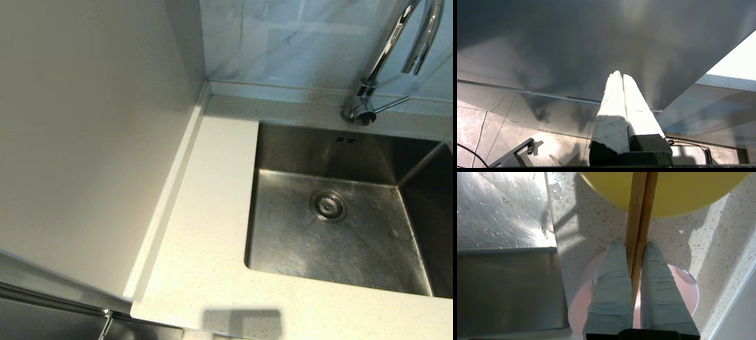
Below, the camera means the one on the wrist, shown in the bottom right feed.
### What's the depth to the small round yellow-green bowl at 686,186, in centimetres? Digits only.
12.2

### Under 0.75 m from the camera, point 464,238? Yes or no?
Yes.

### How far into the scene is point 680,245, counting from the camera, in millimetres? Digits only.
174

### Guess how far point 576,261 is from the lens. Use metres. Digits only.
0.178

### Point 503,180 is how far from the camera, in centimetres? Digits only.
32.2

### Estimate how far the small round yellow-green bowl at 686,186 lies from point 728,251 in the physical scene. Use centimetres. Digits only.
9.1

